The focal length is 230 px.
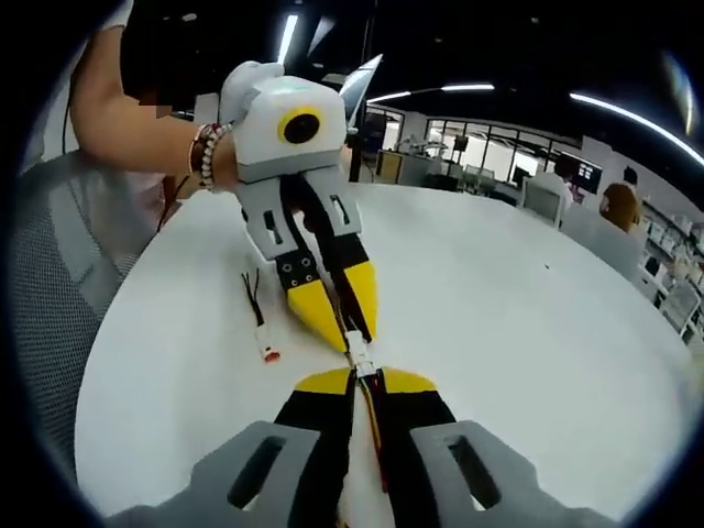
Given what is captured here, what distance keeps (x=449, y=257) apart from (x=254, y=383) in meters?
0.257

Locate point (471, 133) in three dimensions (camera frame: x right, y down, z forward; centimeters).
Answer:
(286.9, -349.7, 481.8)

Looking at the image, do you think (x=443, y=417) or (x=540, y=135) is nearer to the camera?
(x=443, y=417)

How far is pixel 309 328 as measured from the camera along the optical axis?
0.509 feet

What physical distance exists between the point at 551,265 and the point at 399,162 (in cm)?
501.5

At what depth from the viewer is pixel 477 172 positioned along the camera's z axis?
4.672m

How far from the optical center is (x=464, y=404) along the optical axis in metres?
0.113

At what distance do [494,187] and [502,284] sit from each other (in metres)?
5.184

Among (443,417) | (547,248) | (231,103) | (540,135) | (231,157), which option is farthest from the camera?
(540,135)

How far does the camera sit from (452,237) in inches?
14.00

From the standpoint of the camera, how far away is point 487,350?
0.153 metres

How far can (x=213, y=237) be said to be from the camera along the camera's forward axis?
0.252 m

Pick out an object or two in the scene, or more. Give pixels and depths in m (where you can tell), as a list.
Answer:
- white connector (267, 350): 0.127 m
- mesh chair (55, 297)

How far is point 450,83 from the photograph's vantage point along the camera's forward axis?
346.4 centimetres

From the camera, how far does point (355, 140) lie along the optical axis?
64.8 cm

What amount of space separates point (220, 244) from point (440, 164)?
5.535 meters

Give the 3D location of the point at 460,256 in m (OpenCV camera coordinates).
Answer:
(0.134, -0.015, 0.293)

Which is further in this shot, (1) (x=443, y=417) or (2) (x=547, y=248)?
(2) (x=547, y=248)
